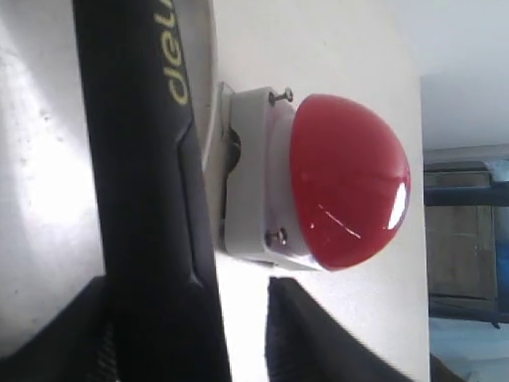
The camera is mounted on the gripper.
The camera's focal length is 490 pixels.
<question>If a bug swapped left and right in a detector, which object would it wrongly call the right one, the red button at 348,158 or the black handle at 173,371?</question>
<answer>The black handle.</answer>
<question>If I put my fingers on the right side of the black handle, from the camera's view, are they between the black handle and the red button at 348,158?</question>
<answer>Yes.</answer>
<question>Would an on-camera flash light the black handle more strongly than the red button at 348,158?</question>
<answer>Yes.</answer>
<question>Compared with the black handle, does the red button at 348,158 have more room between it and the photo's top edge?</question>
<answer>No.</answer>
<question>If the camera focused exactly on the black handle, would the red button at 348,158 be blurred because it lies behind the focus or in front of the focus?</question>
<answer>Behind the focus.</answer>
